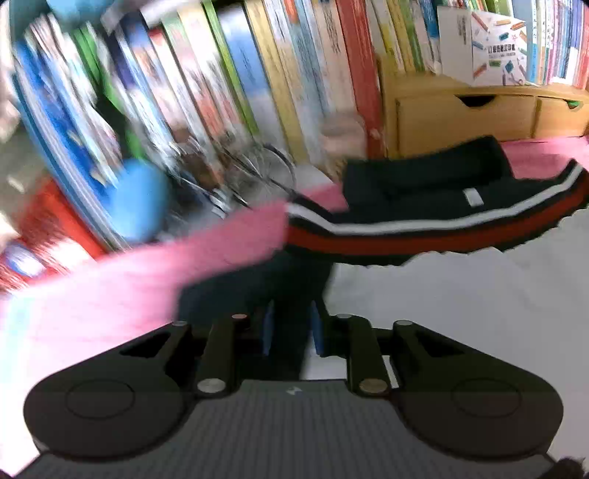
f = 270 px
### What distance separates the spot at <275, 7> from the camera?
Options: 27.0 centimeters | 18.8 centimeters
18.8 centimeters

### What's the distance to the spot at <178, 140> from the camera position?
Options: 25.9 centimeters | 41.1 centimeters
25.9 centimeters

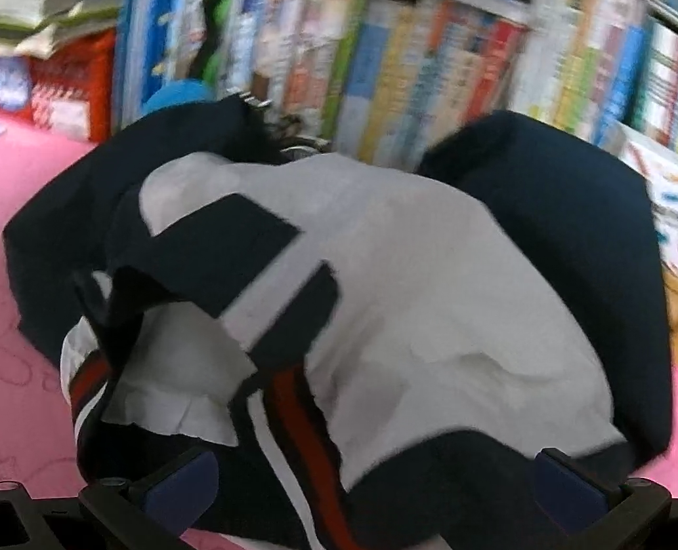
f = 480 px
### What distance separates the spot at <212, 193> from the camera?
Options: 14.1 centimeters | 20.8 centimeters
20.8 centimeters

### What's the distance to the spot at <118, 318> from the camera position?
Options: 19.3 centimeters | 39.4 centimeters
19.3 centimeters

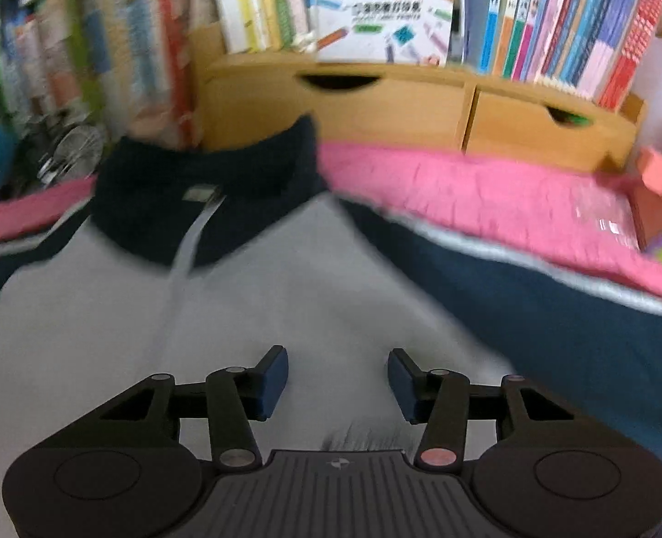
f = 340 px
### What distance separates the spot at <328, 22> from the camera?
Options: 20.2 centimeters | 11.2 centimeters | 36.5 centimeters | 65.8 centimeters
20.2 centimeters

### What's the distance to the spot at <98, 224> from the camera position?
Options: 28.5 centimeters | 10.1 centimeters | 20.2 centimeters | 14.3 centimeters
20.2 centimeters

